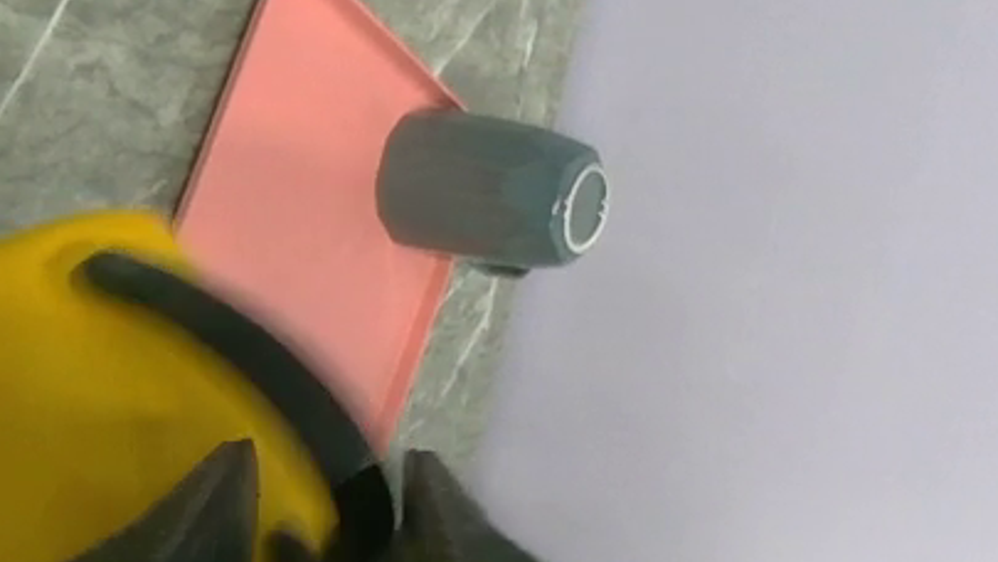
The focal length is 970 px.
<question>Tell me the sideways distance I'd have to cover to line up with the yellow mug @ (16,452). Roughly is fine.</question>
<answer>0.05 metres left</answer>
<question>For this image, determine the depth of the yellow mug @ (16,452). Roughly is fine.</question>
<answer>0.15 metres</answer>
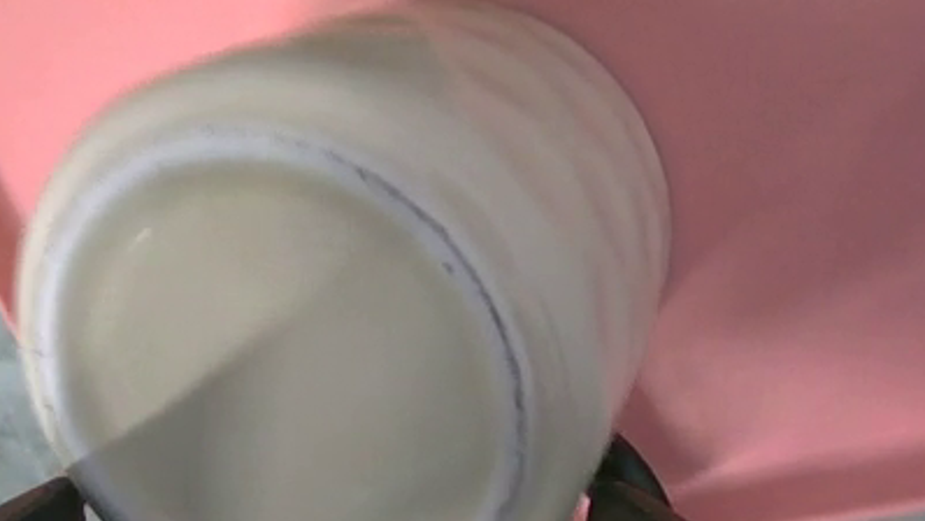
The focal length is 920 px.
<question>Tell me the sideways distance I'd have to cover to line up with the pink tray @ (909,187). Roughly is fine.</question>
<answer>0.10 metres right</answer>
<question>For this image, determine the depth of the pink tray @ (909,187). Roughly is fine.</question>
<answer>0.16 metres</answer>
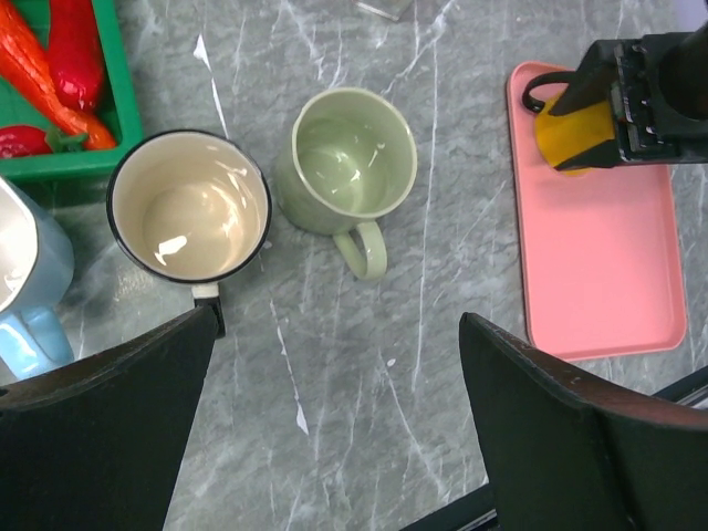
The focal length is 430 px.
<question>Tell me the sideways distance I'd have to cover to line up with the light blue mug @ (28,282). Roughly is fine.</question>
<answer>0.14 metres left</answer>
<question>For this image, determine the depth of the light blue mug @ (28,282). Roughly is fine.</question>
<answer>0.20 metres</answer>
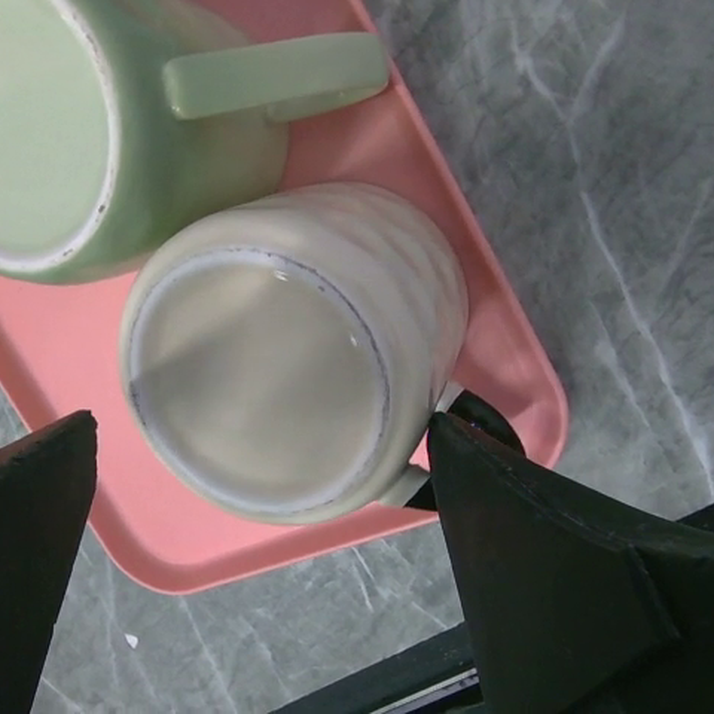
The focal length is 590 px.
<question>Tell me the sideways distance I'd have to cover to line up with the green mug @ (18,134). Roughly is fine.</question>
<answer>0.06 metres left</answer>
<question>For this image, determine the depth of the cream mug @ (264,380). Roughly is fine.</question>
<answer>0.14 metres</answer>
